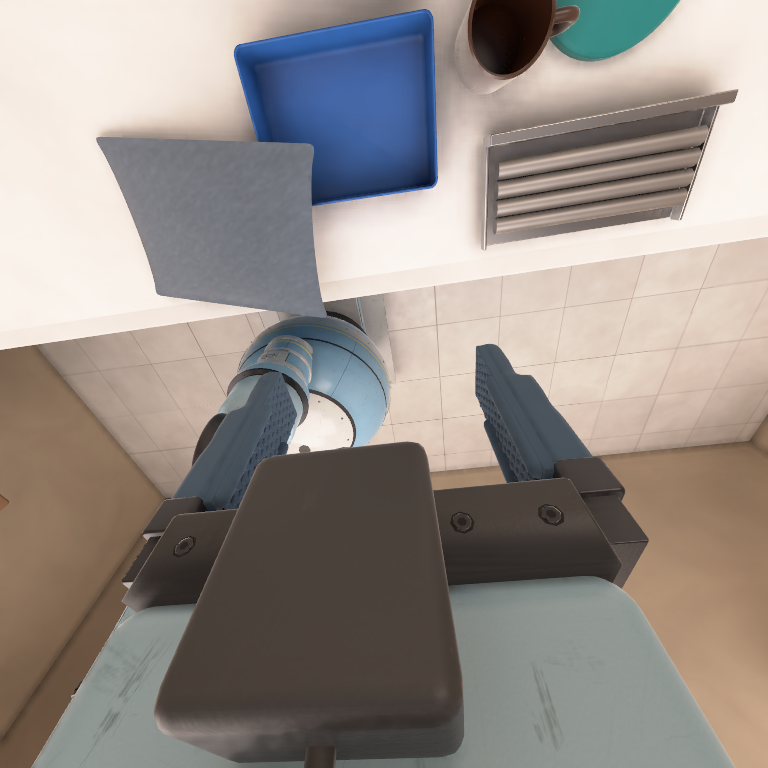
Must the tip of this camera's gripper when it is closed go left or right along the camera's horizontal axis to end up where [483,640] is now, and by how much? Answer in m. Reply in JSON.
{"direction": "right", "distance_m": 0.017}

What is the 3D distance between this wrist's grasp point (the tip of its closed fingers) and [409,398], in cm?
161.9

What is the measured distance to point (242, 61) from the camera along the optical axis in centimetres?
35.9

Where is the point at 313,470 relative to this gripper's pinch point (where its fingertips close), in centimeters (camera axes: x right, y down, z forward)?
(-1.0, 1.6, -10.5)

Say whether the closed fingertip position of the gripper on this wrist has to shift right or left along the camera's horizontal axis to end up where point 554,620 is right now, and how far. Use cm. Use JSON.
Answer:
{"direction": "right", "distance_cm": 2.8}

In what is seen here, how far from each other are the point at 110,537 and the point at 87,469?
43.4 cm

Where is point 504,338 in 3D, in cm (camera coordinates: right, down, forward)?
(60.2, -22.7, 156.2)

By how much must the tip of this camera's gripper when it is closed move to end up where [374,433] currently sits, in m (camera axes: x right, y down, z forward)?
(-0.030, 0.168, 0.899)

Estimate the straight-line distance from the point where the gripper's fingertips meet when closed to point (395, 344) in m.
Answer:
1.438

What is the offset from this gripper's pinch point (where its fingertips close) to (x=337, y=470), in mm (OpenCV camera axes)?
(-6, 15, -106)

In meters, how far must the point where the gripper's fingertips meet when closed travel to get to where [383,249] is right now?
0.415

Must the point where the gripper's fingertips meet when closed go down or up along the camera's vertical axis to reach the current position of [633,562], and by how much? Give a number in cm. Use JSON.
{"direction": "down", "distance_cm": 4.1}

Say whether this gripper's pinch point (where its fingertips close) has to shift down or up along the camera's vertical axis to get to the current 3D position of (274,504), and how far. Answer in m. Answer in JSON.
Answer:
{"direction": "down", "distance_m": 0.020}

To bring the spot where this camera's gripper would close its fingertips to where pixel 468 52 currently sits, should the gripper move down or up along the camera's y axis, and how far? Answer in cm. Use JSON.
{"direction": "up", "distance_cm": 34.8}

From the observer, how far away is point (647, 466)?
190.2 centimetres

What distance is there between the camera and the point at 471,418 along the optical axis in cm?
184.9

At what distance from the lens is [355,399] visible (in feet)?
3.013

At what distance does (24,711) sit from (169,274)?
2185mm

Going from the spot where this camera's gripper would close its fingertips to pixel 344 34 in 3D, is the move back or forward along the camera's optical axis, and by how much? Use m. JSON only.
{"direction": "forward", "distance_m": 0.189}

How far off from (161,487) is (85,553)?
1.780 ft
